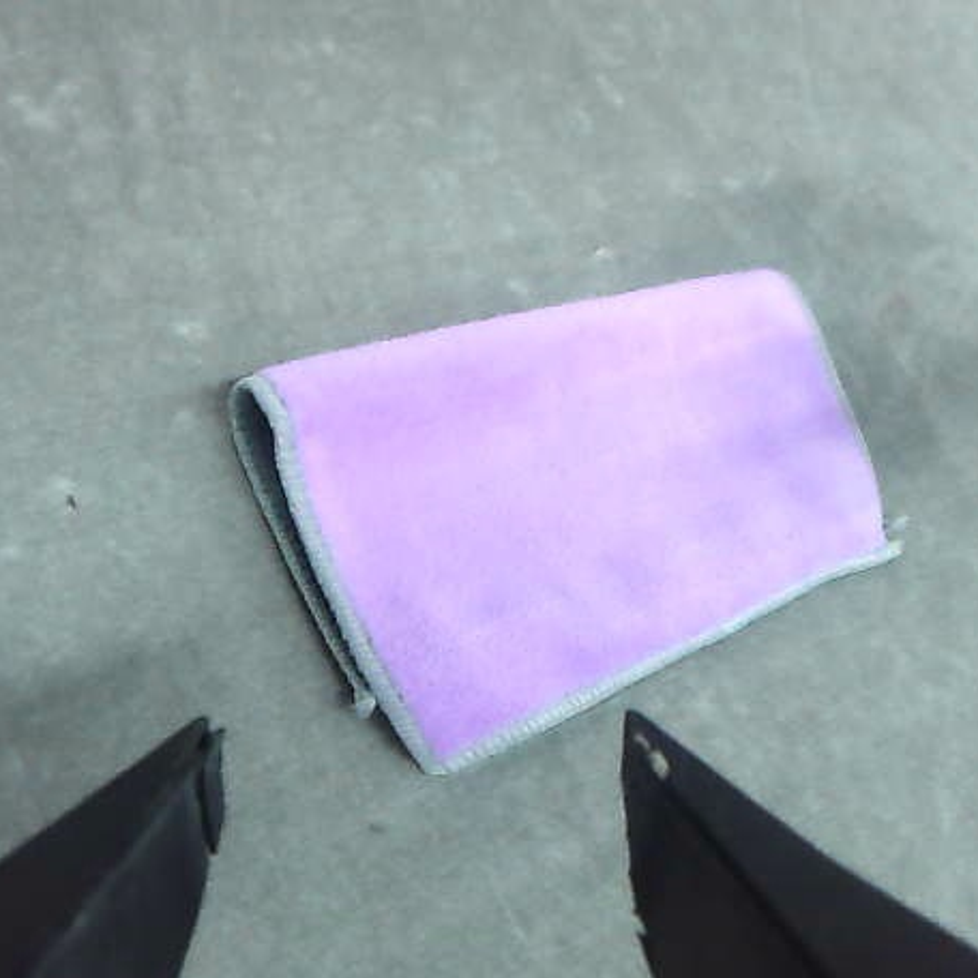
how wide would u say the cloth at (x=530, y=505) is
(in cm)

Measured across, the cloth at (x=530, y=505) comes to 12.7 centimeters.

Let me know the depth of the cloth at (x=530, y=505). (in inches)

The cloth at (x=530, y=505) appears at a camera distance of 12.3 inches.

